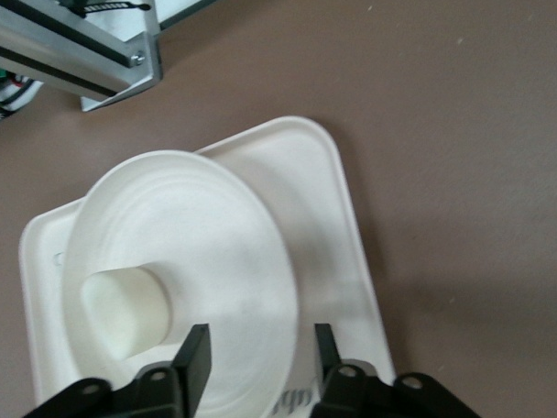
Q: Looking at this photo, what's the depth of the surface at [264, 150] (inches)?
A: Roughly 9.2 in from the viewpoint.
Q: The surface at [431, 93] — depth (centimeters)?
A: Close to 19.5 cm.
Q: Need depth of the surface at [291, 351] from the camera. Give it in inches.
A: Looks like 8.7 in.
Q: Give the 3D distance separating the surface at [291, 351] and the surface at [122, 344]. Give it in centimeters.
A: Just about 11.7 cm.
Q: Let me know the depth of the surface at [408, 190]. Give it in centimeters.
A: Around 19.9 cm.
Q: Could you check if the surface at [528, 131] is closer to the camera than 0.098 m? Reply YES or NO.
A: NO.
